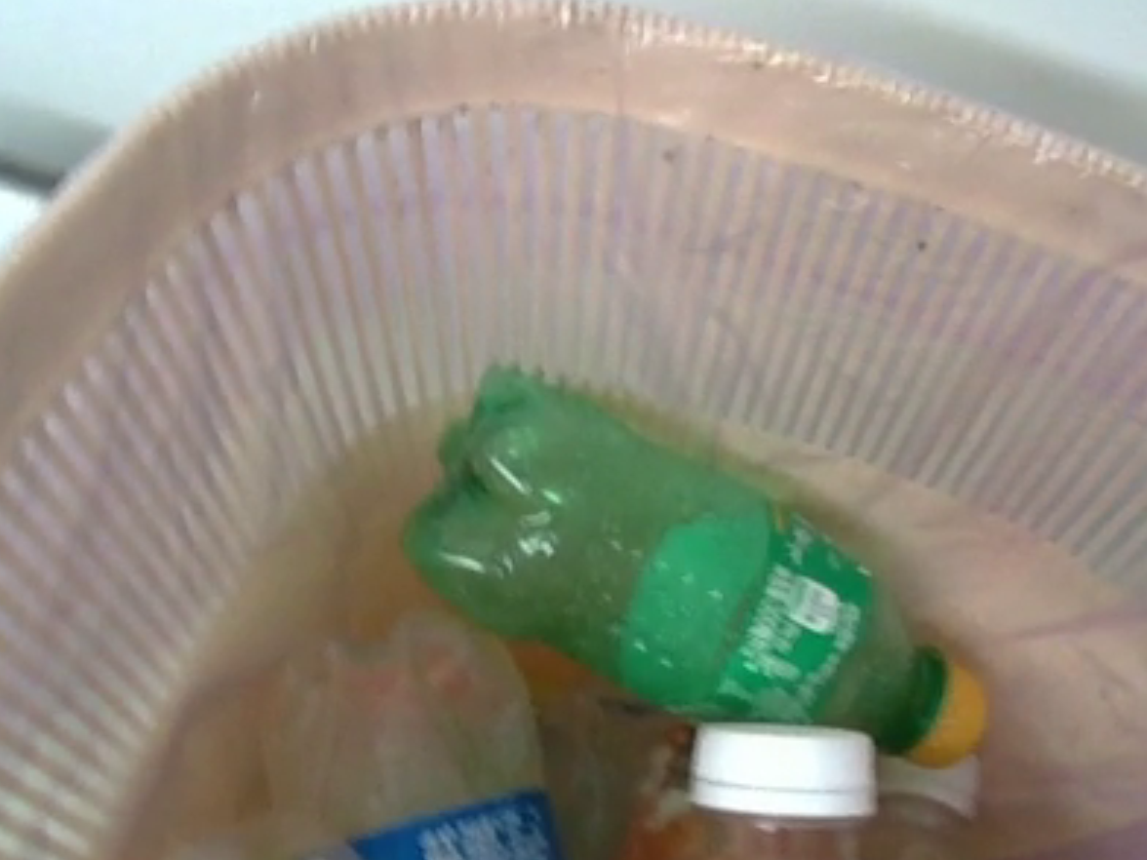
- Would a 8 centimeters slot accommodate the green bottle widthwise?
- yep
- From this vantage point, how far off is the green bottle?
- 26.4 centimeters
